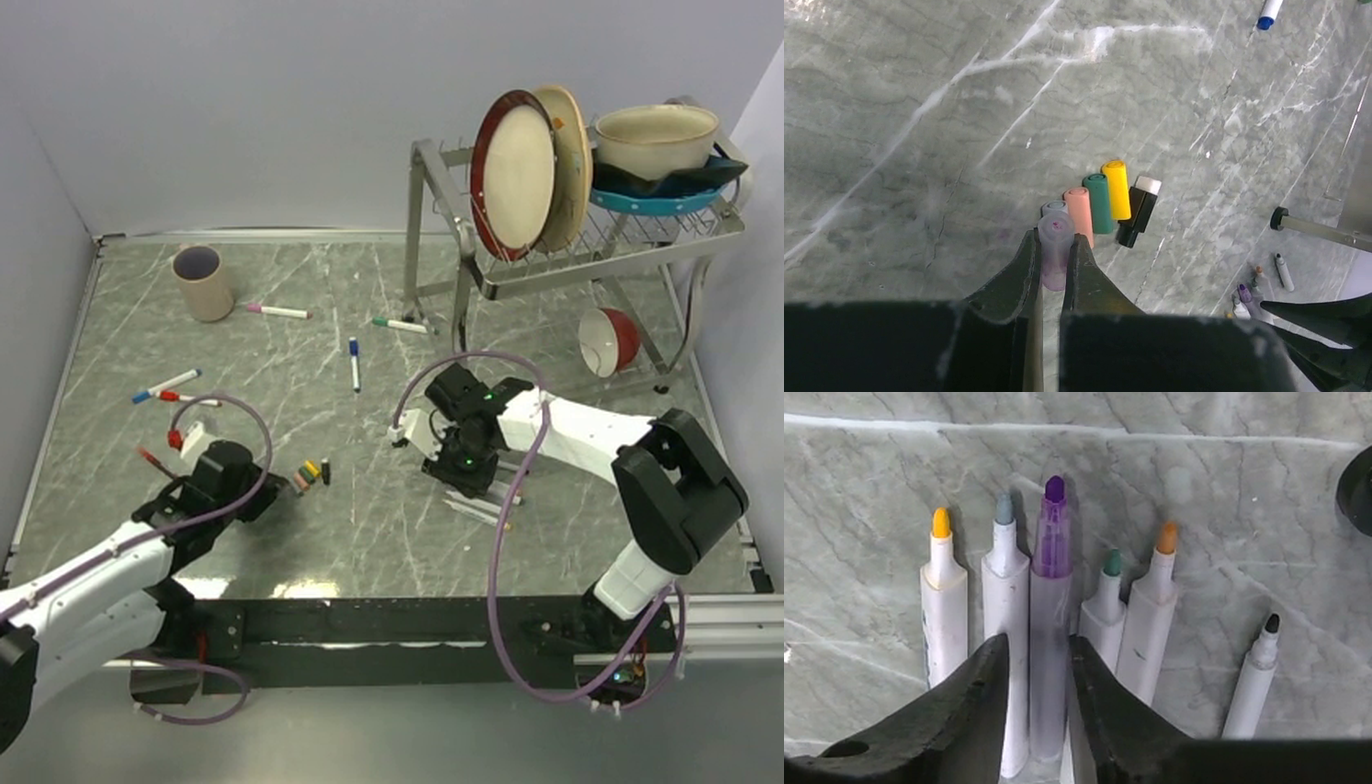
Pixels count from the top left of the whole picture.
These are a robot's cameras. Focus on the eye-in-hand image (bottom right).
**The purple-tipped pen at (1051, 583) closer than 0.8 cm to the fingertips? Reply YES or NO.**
NO.

